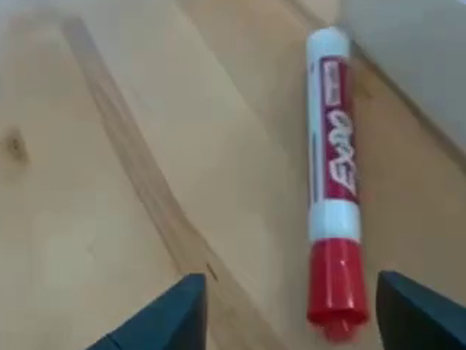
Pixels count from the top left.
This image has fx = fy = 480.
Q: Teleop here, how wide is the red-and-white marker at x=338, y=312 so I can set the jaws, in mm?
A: Around 16 millimeters.
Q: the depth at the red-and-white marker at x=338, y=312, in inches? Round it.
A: Around 5 inches.
